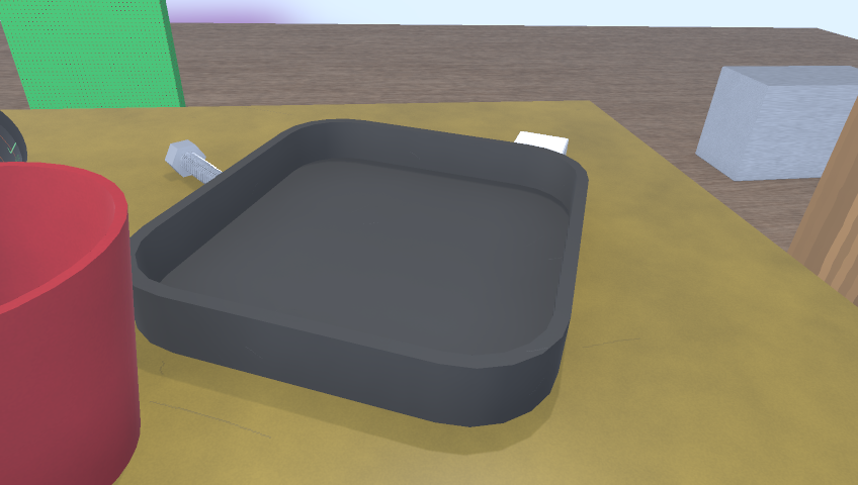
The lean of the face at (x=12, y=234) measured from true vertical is 10°.
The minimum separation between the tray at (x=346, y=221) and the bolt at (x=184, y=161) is 0.4 centimetres.
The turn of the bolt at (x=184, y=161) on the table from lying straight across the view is 46°.
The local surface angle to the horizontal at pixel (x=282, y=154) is 90°.
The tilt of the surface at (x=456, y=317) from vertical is 90°.
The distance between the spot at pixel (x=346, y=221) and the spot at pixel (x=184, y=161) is 11.5 centimetres.
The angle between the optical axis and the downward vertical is 58°.
